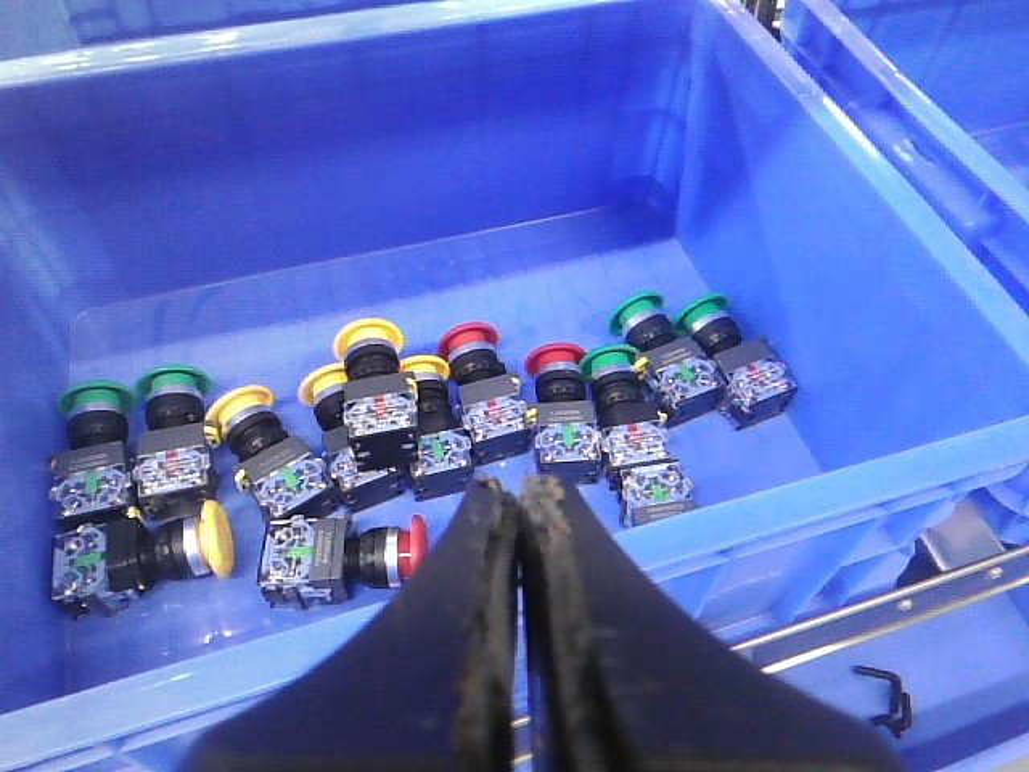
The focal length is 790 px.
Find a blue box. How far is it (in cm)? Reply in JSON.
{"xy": [520, 164], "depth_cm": 51.4}
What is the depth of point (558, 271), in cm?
53.5
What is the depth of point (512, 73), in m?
0.46
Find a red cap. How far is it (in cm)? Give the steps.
Position in the image: (467, 333)
Edges: (440, 344), (496, 330)
Size in the image = √((496 - 440)² + (344 - 330)²) = 58 px
Real size ≈ 3.4 cm
Distance from the camera = focal length × real size / size in the image = 790 × 3.4 / 58 = 46.3 cm
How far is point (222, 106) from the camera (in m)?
0.41
